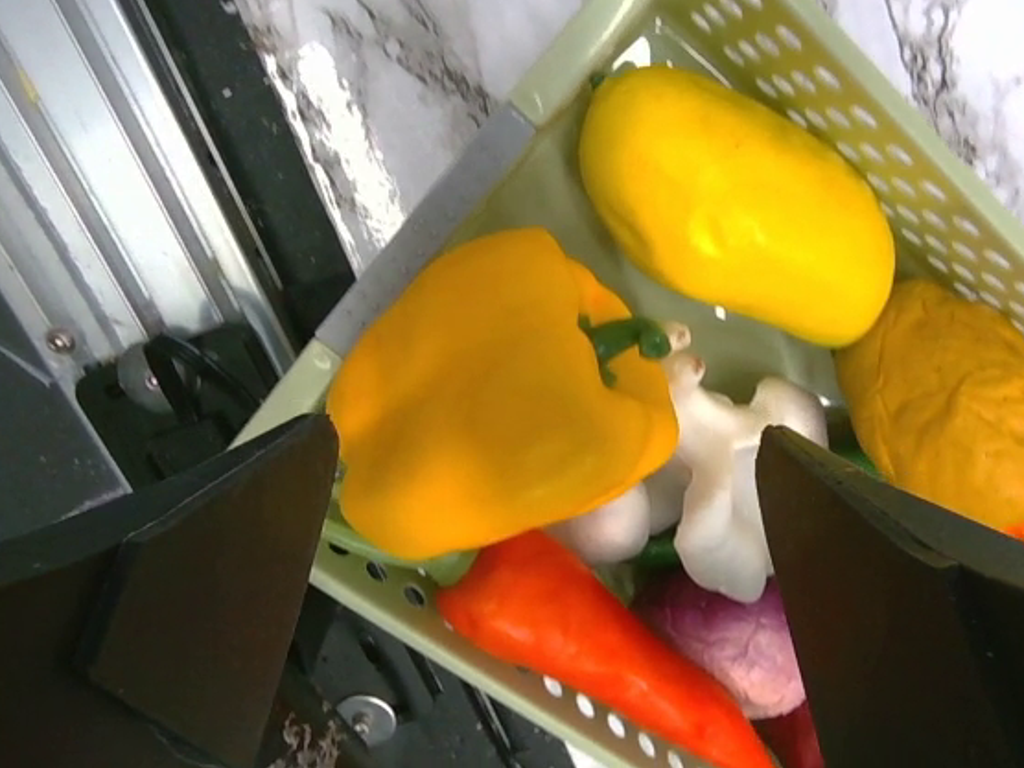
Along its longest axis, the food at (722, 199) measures 11 cm.
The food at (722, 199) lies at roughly 21 cm from the camera.
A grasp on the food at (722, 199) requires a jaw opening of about 6 cm.
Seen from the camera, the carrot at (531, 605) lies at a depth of 21 cm.
